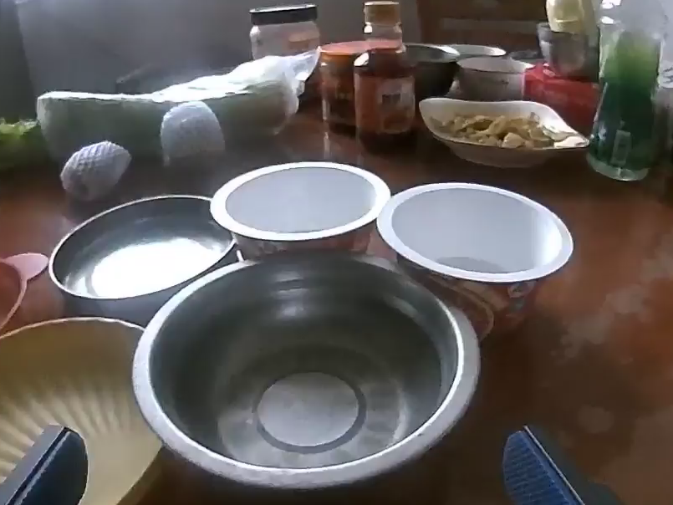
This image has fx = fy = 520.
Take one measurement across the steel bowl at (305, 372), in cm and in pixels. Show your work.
Physical size ≈ 14.3 cm
Edges: (130, 376), (480, 369)
Apparent size = √((480 - 130)² + (376 - 369)²) = 350 px
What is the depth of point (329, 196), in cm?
35.5
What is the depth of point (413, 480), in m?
0.205
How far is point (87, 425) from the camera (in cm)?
23.8
